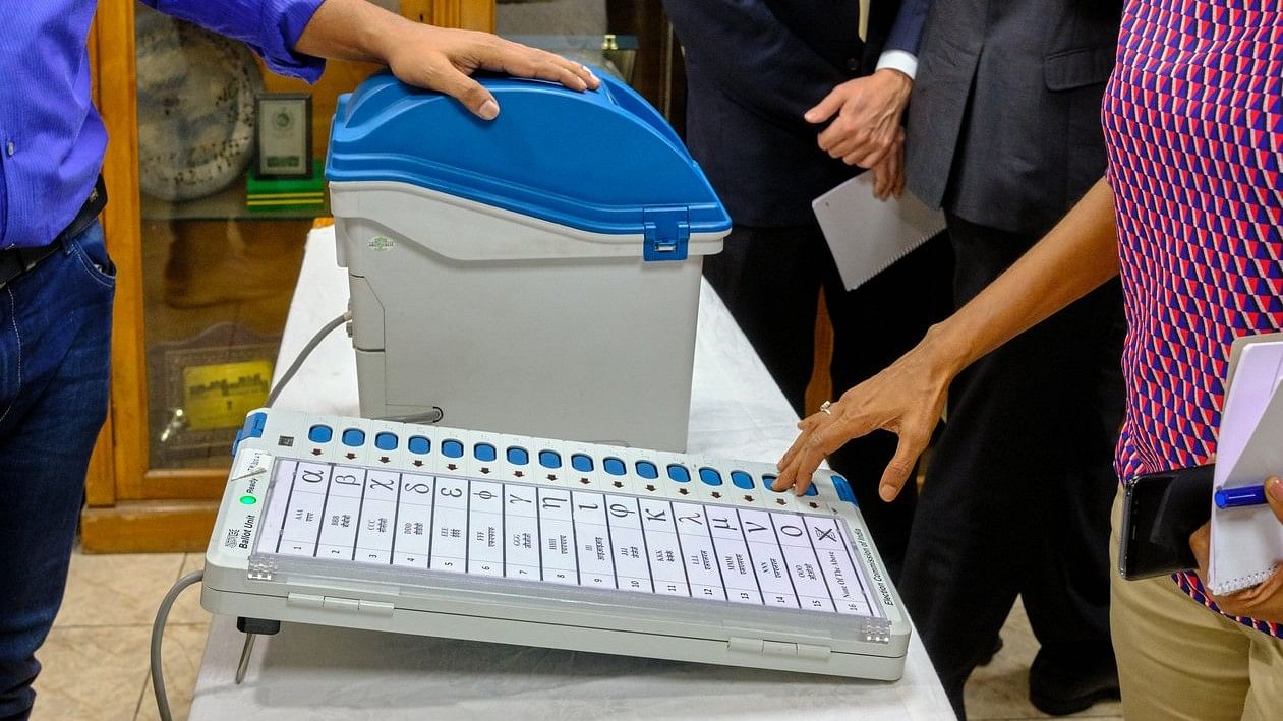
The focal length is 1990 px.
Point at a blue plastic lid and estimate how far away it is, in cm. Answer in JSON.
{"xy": [526, 153], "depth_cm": 169.2}
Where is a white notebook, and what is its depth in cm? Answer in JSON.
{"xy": [871, 227], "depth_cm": 239.4}
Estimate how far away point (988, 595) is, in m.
2.358
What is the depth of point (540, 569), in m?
1.475
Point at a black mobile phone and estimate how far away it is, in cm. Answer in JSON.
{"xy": [1163, 521], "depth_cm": 142.9}
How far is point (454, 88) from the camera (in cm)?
168.6
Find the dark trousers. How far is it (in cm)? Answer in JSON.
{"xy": [1018, 479], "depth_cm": 228.6}
